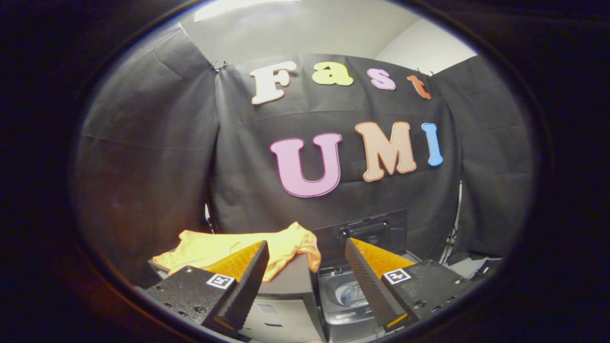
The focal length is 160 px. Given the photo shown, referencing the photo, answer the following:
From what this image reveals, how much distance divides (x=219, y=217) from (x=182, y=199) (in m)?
0.24

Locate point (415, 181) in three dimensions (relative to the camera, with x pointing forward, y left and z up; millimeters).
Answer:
(667, -545, -23)

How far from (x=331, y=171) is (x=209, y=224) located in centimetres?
67.2

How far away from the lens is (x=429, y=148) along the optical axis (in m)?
0.66

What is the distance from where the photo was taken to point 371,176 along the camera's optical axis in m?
0.66

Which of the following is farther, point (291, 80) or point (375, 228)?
point (291, 80)

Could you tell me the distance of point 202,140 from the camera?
58.8 cm

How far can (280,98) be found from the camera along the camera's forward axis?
0.66 meters

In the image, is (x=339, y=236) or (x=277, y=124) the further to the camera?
(x=277, y=124)

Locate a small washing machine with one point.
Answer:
[350,297]

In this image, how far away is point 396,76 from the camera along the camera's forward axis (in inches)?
26.02

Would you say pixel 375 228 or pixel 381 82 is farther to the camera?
pixel 381 82

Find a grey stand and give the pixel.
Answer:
(289, 279)

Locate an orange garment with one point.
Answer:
(224,247)

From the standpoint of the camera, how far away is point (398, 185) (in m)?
0.67

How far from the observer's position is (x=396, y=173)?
664mm

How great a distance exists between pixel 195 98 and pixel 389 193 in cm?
109.0

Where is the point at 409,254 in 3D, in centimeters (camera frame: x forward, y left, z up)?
(39.3, -34.7, -30.5)

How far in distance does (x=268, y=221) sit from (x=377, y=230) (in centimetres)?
46.3

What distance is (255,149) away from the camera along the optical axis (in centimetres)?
67.2
